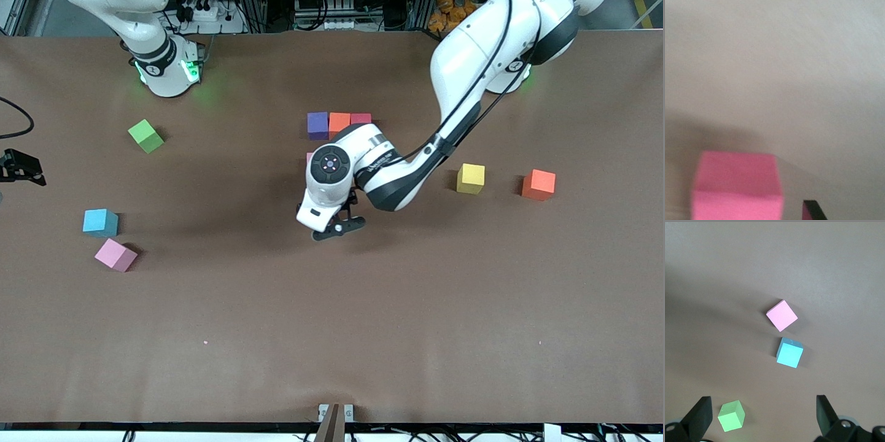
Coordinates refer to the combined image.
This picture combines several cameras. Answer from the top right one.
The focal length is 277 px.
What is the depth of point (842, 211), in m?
0.247
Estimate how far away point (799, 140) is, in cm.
22.8
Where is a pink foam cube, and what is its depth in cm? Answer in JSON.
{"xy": [737, 218], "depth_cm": 16.7}
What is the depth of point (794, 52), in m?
0.208
